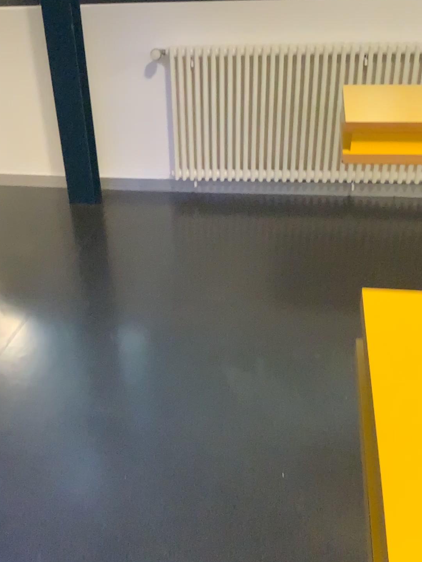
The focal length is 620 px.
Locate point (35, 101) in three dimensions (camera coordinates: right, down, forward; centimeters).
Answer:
(-106, -109, 377)

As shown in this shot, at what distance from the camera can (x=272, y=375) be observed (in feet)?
7.36

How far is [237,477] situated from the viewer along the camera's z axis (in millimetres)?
1814

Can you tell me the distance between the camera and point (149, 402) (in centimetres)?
213

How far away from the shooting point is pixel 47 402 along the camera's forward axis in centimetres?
213

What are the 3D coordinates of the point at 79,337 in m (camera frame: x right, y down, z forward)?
(-0.53, 0.23, 2.49)

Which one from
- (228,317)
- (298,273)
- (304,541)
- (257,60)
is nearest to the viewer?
(304,541)

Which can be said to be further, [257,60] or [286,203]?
[286,203]

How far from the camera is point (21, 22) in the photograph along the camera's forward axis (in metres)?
3.57

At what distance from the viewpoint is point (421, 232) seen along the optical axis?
326cm

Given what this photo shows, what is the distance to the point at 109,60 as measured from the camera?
11.8 ft

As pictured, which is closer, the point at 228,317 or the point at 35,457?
the point at 35,457

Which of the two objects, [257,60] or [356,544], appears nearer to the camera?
[356,544]

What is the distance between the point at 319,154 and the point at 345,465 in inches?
86.7

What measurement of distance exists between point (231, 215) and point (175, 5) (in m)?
1.18

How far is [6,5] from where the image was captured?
3562mm

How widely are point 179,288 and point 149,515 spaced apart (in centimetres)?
129

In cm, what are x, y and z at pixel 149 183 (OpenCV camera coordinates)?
(-38, -61, 391)

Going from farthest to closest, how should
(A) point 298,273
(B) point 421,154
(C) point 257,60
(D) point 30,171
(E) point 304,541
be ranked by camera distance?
(D) point 30,171, (C) point 257,60, (A) point 298,273, (B) point 421,154, (E) point 304,541

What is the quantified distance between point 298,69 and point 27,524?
271 centimetres

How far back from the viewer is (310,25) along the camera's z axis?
335 cm

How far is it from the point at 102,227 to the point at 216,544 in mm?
2211

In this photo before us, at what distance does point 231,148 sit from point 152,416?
6.68 ft
